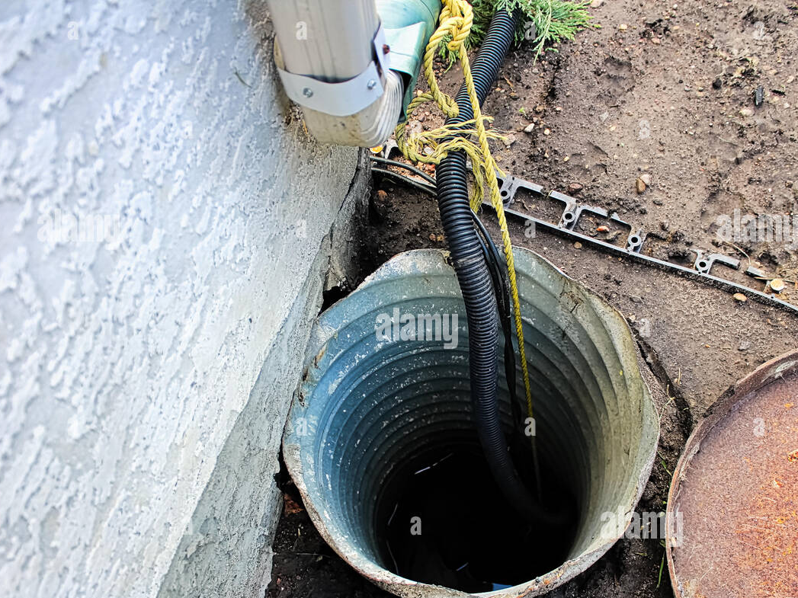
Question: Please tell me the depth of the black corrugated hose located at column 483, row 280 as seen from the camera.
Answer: I'd say 1.065 m.

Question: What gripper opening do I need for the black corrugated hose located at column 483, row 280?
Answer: About 0.044 m across.

